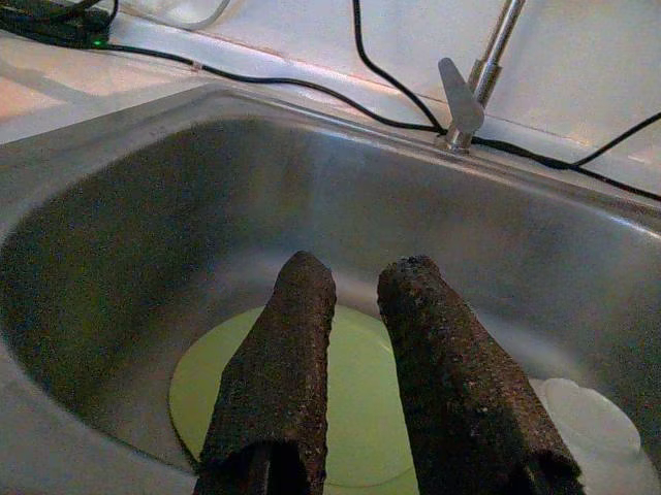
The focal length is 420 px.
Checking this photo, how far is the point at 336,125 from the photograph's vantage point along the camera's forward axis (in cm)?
40.2

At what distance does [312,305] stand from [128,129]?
235 millimetres

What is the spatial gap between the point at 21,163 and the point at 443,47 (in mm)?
404

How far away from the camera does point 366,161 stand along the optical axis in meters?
0.401

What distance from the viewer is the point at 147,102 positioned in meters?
0.325

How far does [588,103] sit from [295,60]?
329mm

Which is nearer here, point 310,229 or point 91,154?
point 91,154

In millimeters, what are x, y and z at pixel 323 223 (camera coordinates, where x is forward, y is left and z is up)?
(428, 7, 22)

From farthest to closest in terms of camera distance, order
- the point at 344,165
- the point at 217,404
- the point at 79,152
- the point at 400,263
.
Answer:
the point at 344,165 → the point at 79,152 → the point at 400,263 → the point at 217,404

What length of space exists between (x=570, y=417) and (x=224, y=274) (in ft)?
1.043

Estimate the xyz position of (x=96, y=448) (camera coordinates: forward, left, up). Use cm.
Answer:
(8.6, 4.9, -4.3)

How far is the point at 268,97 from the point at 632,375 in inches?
17.12

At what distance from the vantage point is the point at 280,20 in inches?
17.53

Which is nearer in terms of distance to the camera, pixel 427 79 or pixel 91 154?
pixel 91 154

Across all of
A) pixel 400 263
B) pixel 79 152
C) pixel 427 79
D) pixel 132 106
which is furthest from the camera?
pixel 427 79

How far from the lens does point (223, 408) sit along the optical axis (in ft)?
0.200

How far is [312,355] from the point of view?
6.6 cm

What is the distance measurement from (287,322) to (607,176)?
523mm

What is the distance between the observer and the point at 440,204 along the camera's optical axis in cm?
41.3

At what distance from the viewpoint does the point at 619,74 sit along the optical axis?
0.434 metres

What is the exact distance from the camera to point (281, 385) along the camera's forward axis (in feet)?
0.199

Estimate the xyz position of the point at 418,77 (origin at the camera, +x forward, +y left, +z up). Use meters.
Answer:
(0.456, -0.099, 0.186)

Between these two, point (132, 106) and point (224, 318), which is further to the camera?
point (224, 318)
